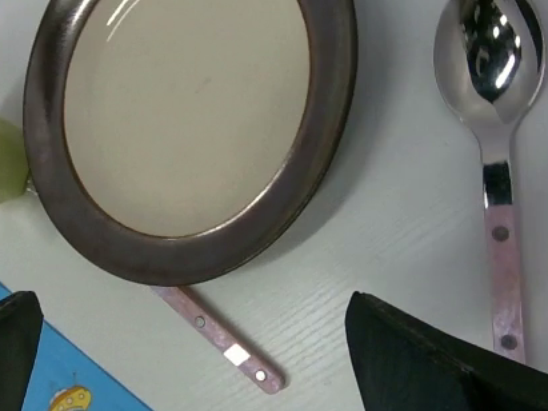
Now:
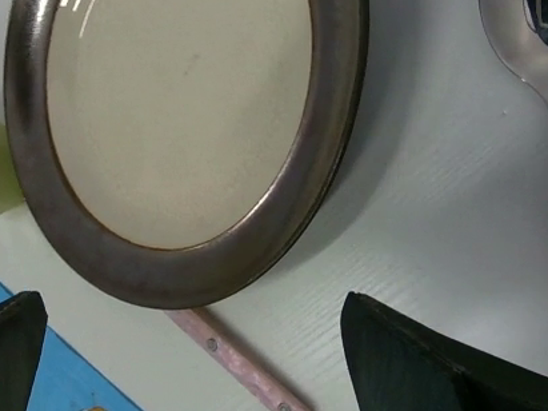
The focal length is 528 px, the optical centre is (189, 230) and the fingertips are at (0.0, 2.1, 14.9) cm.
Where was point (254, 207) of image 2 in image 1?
[249, 204]
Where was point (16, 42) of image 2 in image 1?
[43, 51]
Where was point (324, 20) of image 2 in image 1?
[321, 62]
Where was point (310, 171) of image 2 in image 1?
[302, 175]
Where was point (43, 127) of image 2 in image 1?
[58, 127]
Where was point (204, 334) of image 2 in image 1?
[193, 311]
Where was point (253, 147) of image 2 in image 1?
[251, 157]
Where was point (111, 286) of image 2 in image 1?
[113, 266]
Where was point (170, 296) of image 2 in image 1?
[167, 276]
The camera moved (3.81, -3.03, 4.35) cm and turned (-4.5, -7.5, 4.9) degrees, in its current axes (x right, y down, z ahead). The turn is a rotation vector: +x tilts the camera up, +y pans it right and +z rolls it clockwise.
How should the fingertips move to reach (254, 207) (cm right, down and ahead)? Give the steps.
Same point in image 1: (249, 204)
Lens distortion: small
Without the rotation = (249, 204) rotated by (4.5, 7.5, -4.9) degrees = (317, 153)
Parallax in x = 317 − 254 = 63 px
Pixels from centre = 317 − 189 = 128 px
Depth = (focal length × move right − pixels from centre × move ahead) ÷ parallax = (528 × 3.81 − 128 × 4.35) ÷ 63 = (2011.68 − 556.8) ÷ 63 = 1454.88 ÷ 63 = 23.1 cm
Right of the camera = (x − centre x) × depth ÷ focal length = (254 − 189) × 23.1 ÷ 528 = 2.8 cm
Down from the camera = (y − centre y) × depth ÷ focal length = (207 − 230) × 23.1 ÷ 528 = -1.0 cm
Offset = (right, down, depth) − fingertips = (2.8, -1.0, 23.1) − (0.0, 2.1, 14.9) = (2.8, -3.1, 8.2) cm
Between the fingers? no
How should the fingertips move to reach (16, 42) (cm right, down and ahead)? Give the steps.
Same point in image 1: (43, 51)
Lens distortion: small
Without the rotation = (43, 51) rotated by (4.5, 7.5, -4.9) degrees = (96, 20)
Parallax in x = 96 − 16 = 80 px
Pixels from centre = 96 − 189 = -93 px
Depth = (focal length × move right − pixels from centre × move ahead) ÷ parallax = (528 × 3.81 − (-93) × 4.35) ÷ 80 = (2011.68 − (-404.55)) ÷ 80 = 2416.23 ÷ 80 = 30.2 cm
Right of the camera ≈ -10.0 cm
Down from the camera ≈ -10.9 cm
Offset = (right, down, depth) − fingertips = (-10.0, -10.9, 30.2) − (0.0, 2.1, 14.9) = (-10.0, -13.0, 15.3) cm
Between the fingers? no
